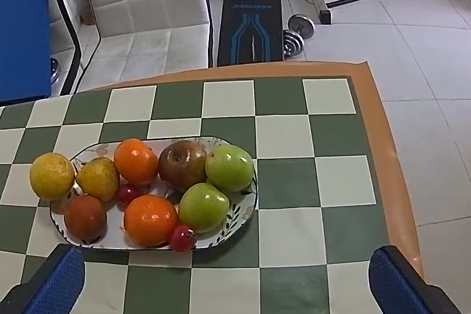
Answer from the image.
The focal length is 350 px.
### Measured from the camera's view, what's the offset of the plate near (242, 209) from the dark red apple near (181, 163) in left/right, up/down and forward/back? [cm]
7.1 right, 5.6 down, 0.6 forward

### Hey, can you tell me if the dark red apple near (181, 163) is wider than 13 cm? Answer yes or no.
No

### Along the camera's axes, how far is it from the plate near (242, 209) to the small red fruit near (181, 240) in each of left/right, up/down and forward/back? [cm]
6.7 left, 2.5 down, 5.0 back

